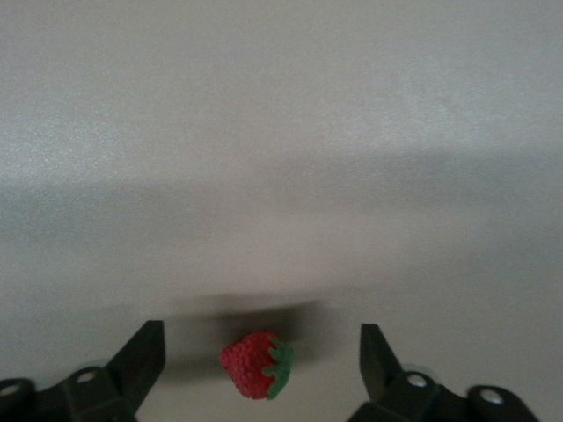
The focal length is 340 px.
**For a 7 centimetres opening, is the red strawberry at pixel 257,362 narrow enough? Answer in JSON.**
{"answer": true}

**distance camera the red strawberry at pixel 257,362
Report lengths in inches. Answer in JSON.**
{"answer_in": 6.2}

